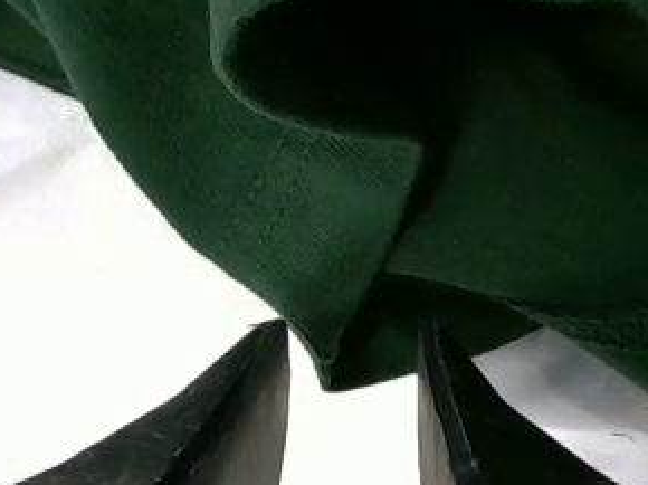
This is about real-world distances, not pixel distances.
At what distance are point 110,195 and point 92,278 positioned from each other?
0.023 meters

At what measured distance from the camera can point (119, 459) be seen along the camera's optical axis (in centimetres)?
9.0

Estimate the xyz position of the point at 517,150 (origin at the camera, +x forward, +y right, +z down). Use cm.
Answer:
(13.0, 2.9, -1.4)

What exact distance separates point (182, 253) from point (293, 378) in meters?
0.036

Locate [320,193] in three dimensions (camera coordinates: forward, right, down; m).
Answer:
(0.143, 0.000, -0.008)

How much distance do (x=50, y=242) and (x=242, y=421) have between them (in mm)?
116

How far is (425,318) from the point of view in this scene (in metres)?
0.155

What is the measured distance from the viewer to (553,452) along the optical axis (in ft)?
0.295

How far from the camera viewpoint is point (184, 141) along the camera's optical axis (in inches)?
5.88

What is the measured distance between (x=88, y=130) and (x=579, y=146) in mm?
111

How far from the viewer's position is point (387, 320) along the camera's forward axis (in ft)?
0.516

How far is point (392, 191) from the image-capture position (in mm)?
134

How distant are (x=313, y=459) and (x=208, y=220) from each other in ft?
0.232

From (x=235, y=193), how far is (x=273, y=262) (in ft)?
0.044

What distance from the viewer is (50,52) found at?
186mm

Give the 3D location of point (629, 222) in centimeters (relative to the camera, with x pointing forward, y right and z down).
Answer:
(12.7, 4.5, -0.3)

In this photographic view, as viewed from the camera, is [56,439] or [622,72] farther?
[56,439]

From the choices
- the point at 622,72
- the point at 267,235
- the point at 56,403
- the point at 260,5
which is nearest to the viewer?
the point at 260,5

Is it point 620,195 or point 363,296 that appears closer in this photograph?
point 620,195

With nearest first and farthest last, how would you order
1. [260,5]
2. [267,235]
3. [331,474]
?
[260,5] → [267,235] → [331,474]

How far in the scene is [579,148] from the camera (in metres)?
0.128

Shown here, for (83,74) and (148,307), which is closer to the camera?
(83,74)

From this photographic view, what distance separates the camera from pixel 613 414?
5.99 inches
